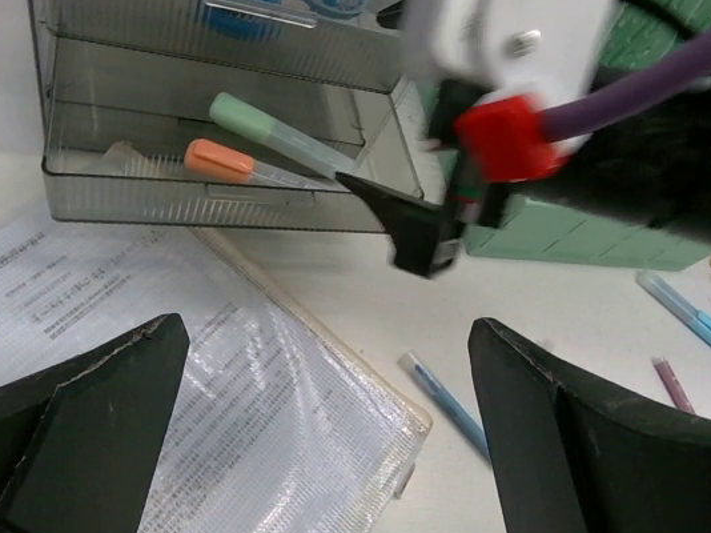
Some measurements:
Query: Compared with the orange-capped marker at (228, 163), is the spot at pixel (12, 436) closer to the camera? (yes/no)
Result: Yes.
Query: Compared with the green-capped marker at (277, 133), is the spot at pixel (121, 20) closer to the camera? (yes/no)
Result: Yes.
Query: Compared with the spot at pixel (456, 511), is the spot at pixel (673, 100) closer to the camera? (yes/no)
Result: Yes.
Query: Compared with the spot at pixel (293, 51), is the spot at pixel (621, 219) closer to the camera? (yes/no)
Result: Yes.
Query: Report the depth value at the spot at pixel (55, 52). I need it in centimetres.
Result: 31.3 centimeters.
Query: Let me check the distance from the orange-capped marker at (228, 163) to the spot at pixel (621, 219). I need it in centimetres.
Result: 25.0 centimeters.
